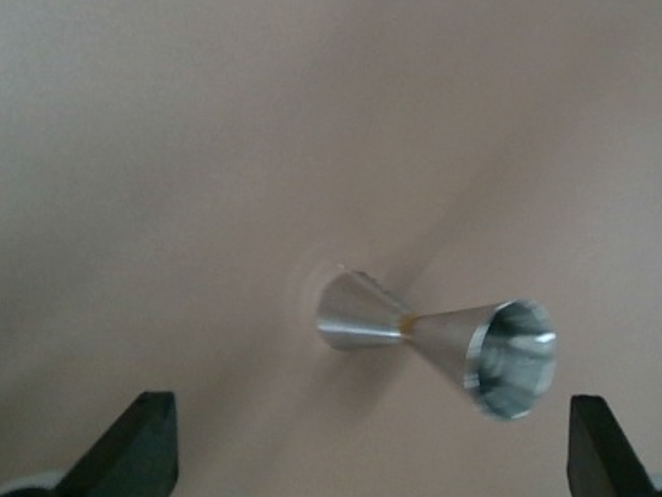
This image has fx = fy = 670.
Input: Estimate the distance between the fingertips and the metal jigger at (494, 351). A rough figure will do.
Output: 5 inches.
